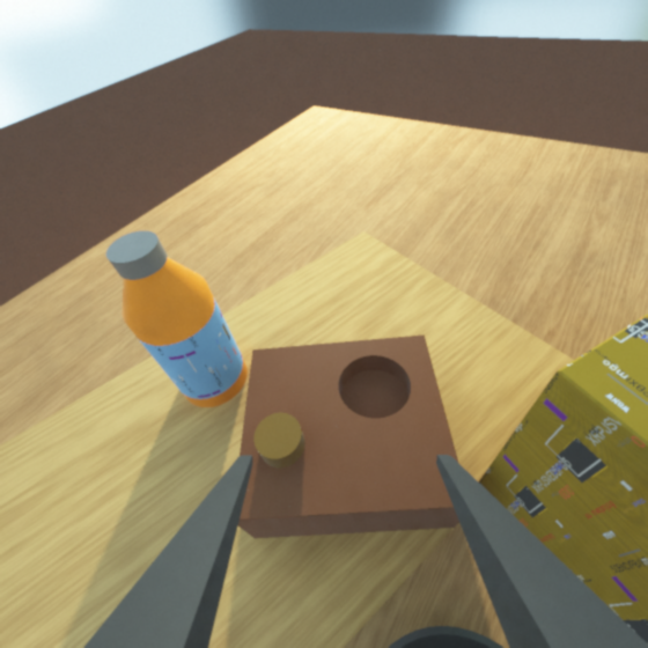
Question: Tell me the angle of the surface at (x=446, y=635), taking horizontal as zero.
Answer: 72 degrees

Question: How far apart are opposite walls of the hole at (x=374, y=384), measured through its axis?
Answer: 5 centimetres

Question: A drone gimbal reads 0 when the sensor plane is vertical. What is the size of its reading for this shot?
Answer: 49 degrees

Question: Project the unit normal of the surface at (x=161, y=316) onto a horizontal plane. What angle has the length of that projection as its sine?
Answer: 61 degrees

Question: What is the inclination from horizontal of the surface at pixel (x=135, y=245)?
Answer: 0 degrees

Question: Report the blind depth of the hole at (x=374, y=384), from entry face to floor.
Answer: 2 centimetres

